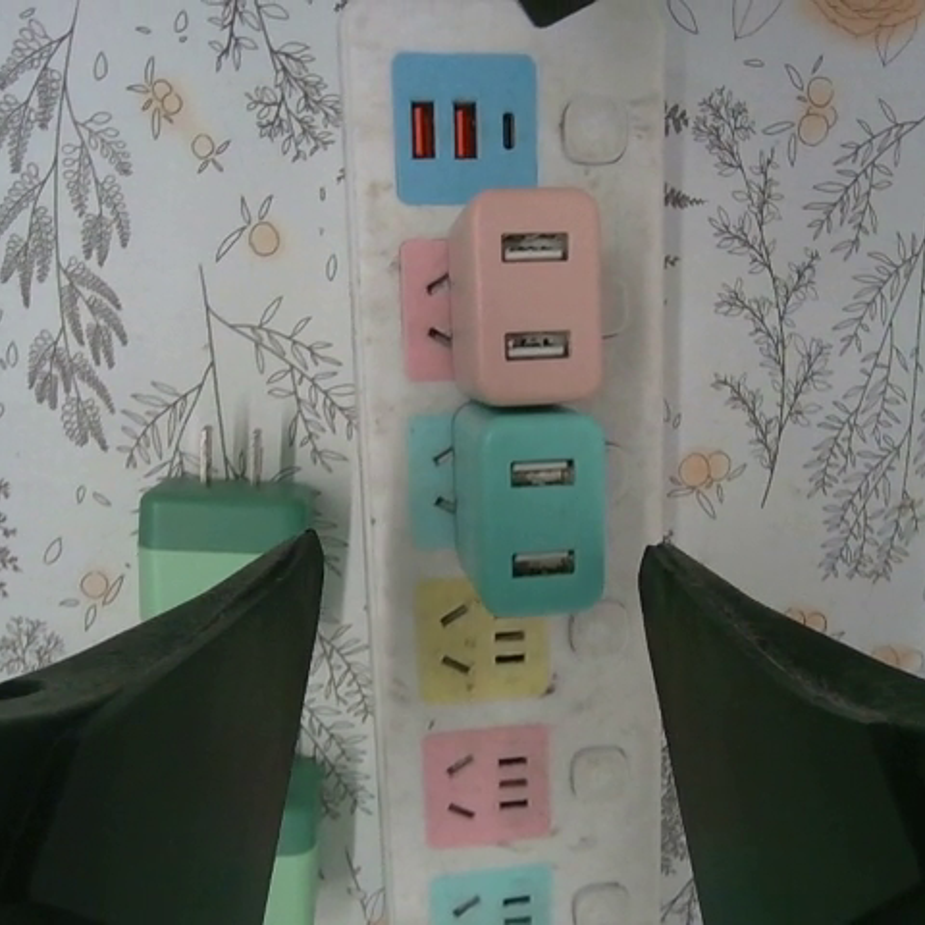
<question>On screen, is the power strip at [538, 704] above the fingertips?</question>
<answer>No.</answer>
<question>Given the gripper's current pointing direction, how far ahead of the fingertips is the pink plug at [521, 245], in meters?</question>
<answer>Estimated 0.039 meters.</answer>
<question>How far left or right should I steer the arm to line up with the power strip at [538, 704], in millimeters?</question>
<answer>It comes to 15 millimeters to the right.</answer>
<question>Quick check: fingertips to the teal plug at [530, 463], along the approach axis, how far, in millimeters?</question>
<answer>Looks like 12 millimeters.</answer>
